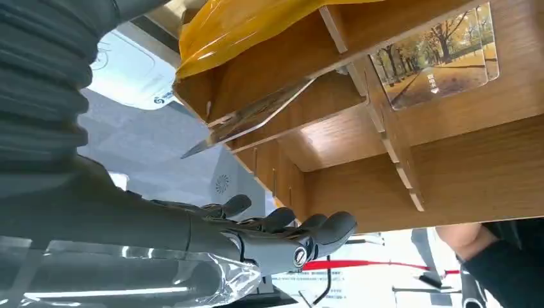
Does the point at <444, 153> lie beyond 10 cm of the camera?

yes

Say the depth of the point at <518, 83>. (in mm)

161 mm

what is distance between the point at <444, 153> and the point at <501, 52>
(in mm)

72 mm

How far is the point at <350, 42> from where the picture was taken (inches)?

5.0 in

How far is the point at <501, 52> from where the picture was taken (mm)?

150 mm

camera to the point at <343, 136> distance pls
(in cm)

22.1 cm

